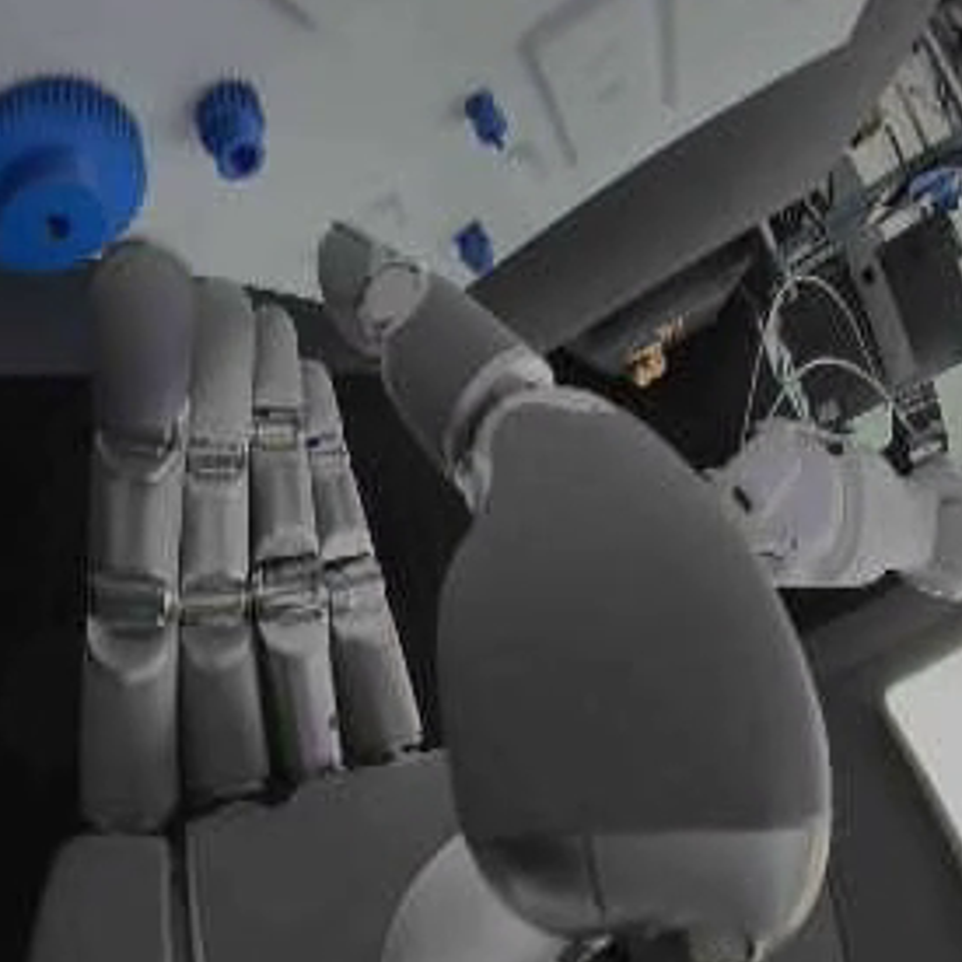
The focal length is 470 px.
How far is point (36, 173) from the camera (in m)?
0.090
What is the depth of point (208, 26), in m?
0.100
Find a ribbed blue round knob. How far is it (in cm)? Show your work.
Location: (229, 117)
Opposite edges: (230, 82), (230, 180)
Size in the image = 180 - 82 = 98 px
Physical size: about 2.6 cm
Depth = focal length * physical size / size in the image = 470 * 2.6 / 98 = 12.5 cm
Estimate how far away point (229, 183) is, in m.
0.160
